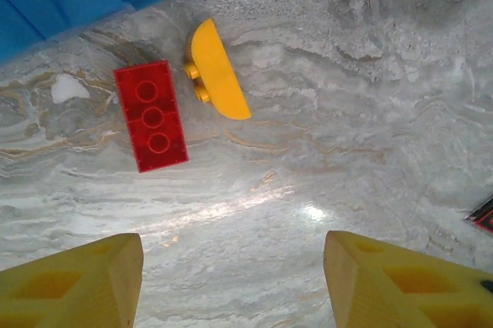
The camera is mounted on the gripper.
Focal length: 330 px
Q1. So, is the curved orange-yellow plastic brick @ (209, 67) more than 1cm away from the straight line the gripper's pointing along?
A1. yes

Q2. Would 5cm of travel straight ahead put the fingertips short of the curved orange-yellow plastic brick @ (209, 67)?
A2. yes

